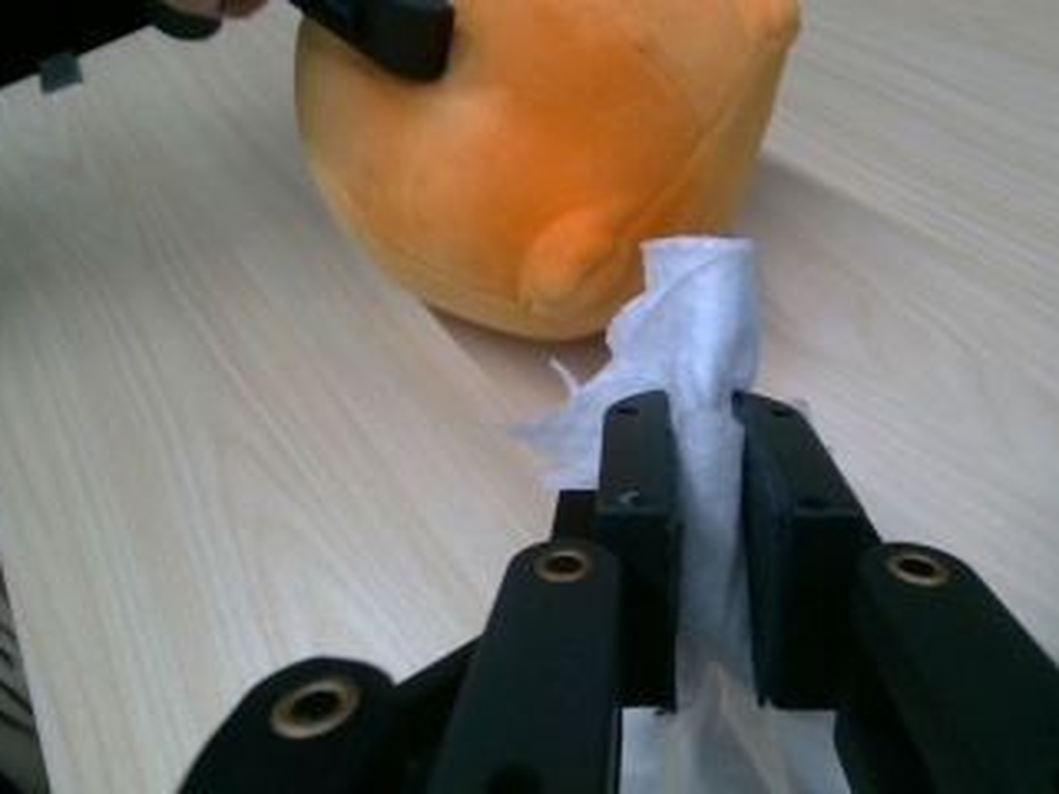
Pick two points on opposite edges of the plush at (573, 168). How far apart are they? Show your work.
Real size: about 12.5 cm
Edge pixels: (312, 168), (749, 168)
Size in pixels = 749 - 312 = 437 px
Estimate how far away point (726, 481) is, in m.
0.09
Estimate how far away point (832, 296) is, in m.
0.23
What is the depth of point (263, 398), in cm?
23.9
